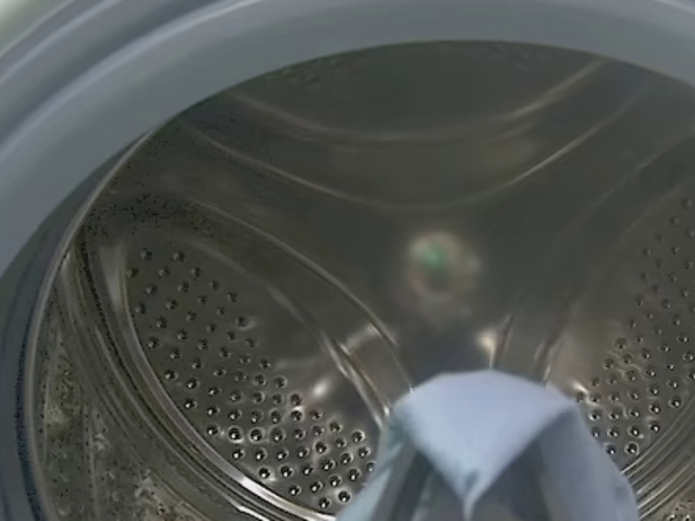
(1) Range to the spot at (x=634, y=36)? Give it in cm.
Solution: Roughly 17.0 centimetres from the viewpoint.
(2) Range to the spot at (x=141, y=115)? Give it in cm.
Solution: Roughly 18.6 centimetres from the viewpoint.
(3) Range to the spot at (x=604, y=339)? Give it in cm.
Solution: Roughly 53.1 centimetres from the viewpoint.
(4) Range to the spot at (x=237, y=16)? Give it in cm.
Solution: Roughly 17.5 centimetres from the viewpoint.
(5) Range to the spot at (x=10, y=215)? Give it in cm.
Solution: Roughly 20.0 centimetres from the viewpoint.
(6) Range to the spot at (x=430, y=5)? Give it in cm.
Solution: Roughly 17.3 centimetres from the viewpoint.
